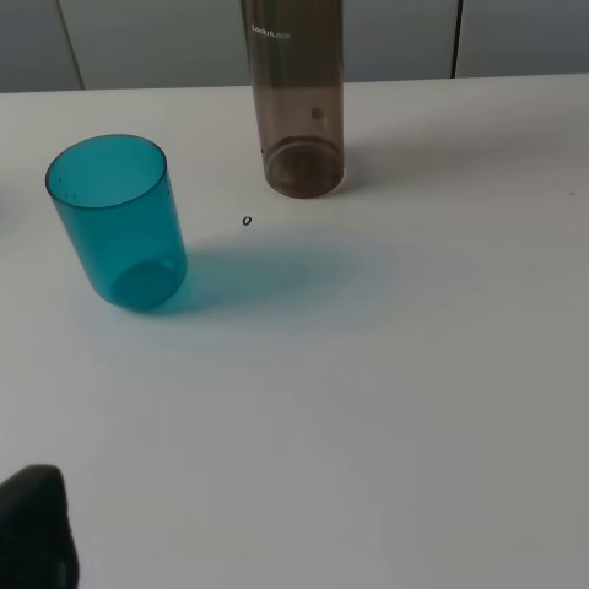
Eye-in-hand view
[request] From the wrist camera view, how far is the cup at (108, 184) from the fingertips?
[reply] 0.415m.
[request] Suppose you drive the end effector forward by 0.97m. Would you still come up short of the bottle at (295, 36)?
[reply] Nope.
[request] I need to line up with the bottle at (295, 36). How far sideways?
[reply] Left by 0.015m.
